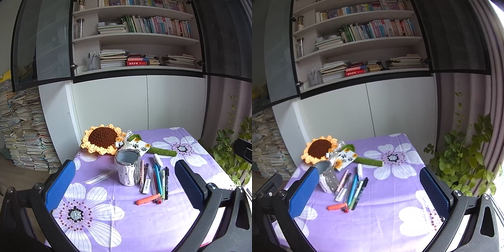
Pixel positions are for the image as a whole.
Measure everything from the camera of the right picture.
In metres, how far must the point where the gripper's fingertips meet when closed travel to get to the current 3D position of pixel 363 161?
0.356

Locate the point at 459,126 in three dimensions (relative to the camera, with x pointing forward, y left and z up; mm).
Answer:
(521, -424, 4)

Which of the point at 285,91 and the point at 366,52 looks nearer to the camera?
the point at 285,91

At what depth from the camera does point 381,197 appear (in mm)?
310

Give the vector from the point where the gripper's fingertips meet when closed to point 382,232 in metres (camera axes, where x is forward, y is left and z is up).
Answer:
(0.074, -0.026, -0.211)

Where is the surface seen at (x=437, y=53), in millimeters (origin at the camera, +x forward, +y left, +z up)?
(673, -440, 529)

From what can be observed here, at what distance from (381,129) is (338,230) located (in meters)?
0.741

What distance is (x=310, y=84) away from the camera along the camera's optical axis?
78.7 cm

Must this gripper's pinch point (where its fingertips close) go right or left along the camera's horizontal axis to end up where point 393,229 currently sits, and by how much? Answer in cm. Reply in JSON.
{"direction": "right", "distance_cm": 5.1}

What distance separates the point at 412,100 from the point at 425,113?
0.154m

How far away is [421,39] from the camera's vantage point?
715mm

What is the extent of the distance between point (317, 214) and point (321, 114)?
70.1 centimetres

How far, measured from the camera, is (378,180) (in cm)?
38.1

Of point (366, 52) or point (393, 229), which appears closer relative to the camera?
point (393, 229)

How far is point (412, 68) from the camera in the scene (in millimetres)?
851

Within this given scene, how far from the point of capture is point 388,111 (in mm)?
855

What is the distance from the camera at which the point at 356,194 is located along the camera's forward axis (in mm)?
321

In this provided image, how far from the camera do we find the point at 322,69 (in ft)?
2.443

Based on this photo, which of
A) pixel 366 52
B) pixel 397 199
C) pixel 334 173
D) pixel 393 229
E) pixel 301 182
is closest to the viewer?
pixel 301 182

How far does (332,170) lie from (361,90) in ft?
1.921

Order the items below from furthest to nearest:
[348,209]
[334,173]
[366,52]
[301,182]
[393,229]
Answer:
1. [366,52]
2. [334,173]
3. [348,209]
4. [393,229]
5. [301,182]

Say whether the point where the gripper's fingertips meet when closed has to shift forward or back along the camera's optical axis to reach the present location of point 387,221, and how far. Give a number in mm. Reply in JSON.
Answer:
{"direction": "forward", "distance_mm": 104}

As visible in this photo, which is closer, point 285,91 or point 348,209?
point 348,209

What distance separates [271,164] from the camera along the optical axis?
93.8cm

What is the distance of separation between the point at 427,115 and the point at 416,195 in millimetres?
724

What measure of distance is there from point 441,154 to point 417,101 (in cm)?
43.0

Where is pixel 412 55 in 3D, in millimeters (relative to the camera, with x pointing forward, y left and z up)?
(831, -287, 580)
